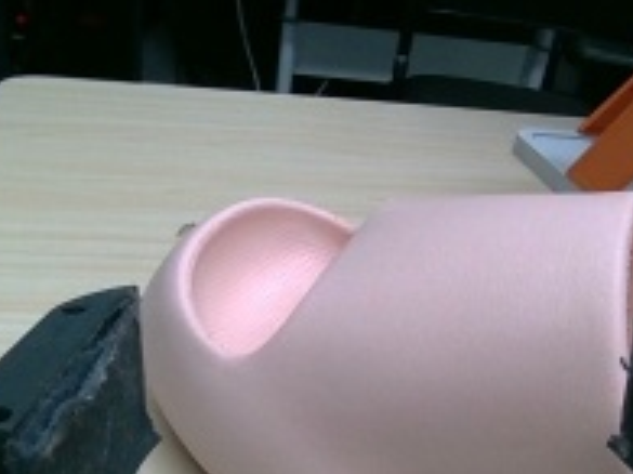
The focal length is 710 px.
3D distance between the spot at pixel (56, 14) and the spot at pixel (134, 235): 1.698 meters
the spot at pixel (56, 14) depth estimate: 1.803 meters
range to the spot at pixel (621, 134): 0.345 meters
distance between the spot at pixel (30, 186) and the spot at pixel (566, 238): 0.257 meters
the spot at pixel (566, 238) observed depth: 0.152 meters
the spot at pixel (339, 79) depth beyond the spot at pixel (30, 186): 1.799 meters
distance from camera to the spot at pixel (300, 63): 2.070 meters
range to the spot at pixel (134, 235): 0.298 meters
